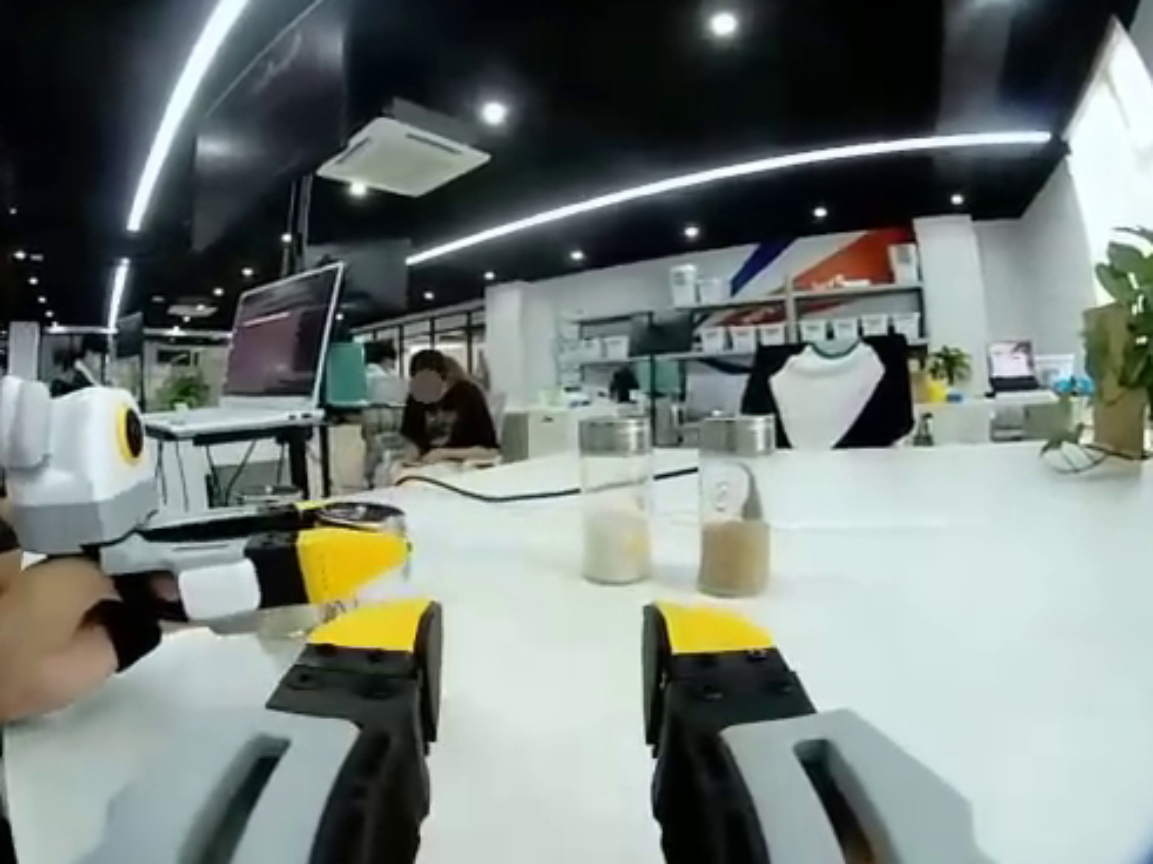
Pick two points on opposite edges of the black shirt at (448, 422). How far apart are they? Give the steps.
Physical size ≈ 27.2 cm
Endpoints: (446, 391), (450, 447)
Size in the image = √((450 − 446)² + (447 − 391)²) = 56 px
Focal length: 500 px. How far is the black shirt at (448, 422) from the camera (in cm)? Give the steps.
Distance = focal length × physical size / size in the image = 500 × 27.2 / 56 = 242.9 cm
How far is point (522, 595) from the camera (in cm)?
33.1
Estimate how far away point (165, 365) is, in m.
5.056
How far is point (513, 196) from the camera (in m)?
4.634
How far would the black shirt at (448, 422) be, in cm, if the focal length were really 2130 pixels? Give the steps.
Distance = focal length × physical size / size in the image = 2130 × 27.2 / 56 = 1034.6 cm
